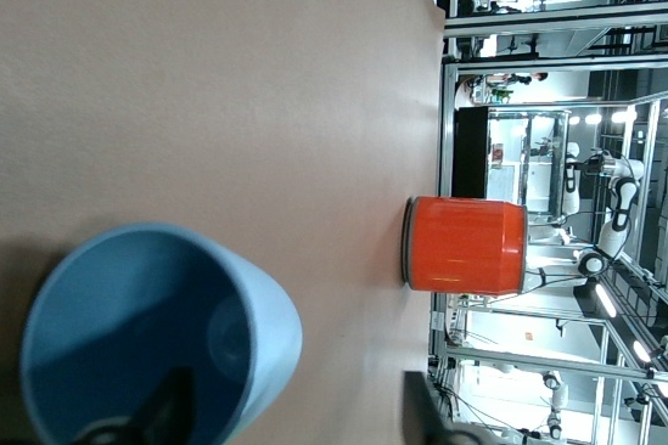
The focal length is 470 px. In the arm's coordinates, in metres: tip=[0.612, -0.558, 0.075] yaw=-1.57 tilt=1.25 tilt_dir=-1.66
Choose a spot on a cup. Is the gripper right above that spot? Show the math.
Cup: at (155, 339)
Spot straight below the gripper: (262, 399)
Gap right in the picture ≈ 0.013 m (measured in the arm's xy plane; from this camera angle, the point appears left of the landing spot)
Gap up in the picture ≈ 0.011 m
Picture right, in the arm's axes = (cos(yaw), sin(yaw)) = (cos(-1.57), sin(-1.57)) = (0.001, -1.000)
Picture up, in the arm's axes = (-sin(yaw), cos(yaw)) = (1.000, 0.001)
Move = gap right × picture right + gap up × picture up = 0.013 × (0.001, -1.000) + 0.011 × (1.000, 0.001) = (0.011, -0.013) m
New position = tip + move = (0.612, -0.558) + (0.011, -0.013) = (0.623, -0.571) m
Distance to move = √(0.011² + (-0.013)²) = 0.017 m
Lined up (within 0.02 m)? 0.017 < 0.02, so yes
